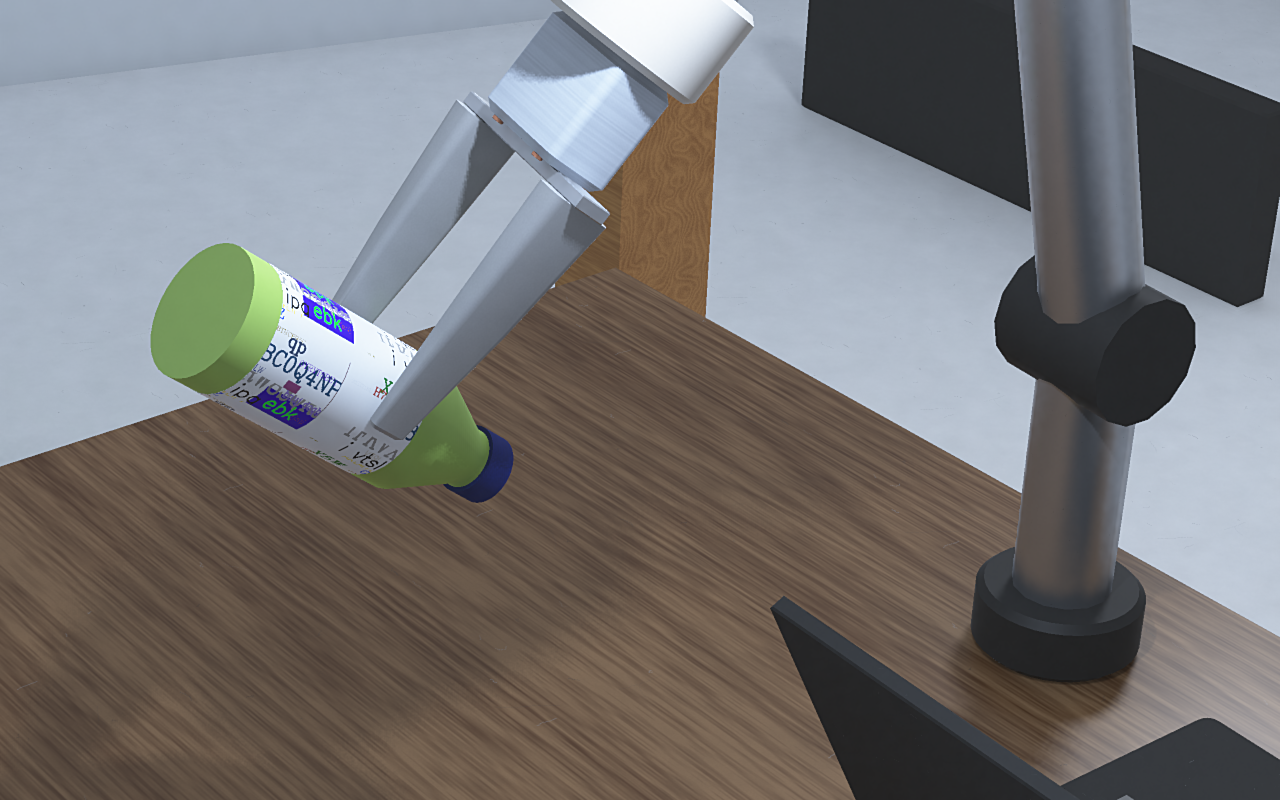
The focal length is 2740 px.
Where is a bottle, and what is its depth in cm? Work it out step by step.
Location: (313, 375)
Endpoints: (301, 446), (371, 324)
Apparent size = √((371 − 301)² + (446 − 324)²) = 141 px
Physical size ≈ 5.5 cm
Depth = focal length × physical size / apparent size = 2740 × 5.5 / 141 = 106.9 cm
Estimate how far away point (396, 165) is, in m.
4.095
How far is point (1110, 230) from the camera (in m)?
1.295
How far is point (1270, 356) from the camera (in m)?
3.653
